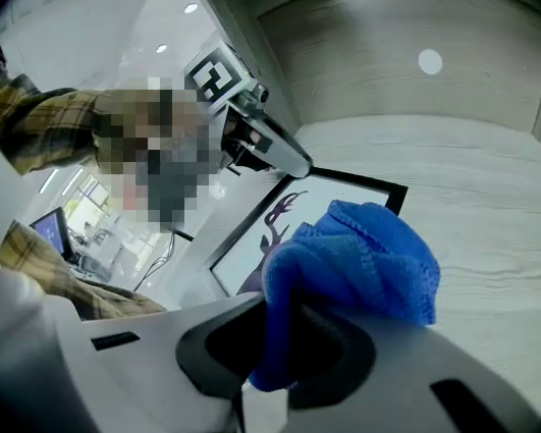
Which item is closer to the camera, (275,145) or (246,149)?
(275,145)

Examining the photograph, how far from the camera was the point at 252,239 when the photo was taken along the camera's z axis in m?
0.184

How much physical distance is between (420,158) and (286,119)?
268 millimetres

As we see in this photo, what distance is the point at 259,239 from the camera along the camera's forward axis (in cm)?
17.9

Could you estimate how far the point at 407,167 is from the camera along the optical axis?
0.149m

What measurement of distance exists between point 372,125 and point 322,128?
0.108 m

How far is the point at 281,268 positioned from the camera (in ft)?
0.317

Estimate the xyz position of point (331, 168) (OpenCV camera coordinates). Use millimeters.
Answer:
(90, -71, 210)

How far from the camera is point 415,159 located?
149 millimetres

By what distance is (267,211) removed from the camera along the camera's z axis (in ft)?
0.663

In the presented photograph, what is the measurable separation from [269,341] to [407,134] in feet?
1.091

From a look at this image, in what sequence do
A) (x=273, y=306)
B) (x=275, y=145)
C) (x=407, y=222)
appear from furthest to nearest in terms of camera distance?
(x=275, y=145)
(x=407, y=222)
(x=273, y=306)

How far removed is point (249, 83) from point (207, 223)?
0.214 meters

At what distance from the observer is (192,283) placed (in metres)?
0.186

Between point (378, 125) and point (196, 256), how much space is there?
395 mm

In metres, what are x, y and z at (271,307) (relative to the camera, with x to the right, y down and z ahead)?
(0.000, 0.058, 0.091)

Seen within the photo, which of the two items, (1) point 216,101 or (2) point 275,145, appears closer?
(1) point 216,101

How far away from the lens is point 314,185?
7.52 inches

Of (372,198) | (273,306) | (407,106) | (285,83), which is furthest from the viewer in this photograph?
(285,83)

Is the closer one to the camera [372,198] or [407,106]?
[372,198]

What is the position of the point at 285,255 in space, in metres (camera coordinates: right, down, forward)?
(0.010, 0.025, 0.098)

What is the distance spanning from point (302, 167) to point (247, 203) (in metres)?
0.101

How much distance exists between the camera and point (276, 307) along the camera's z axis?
0.298 ft
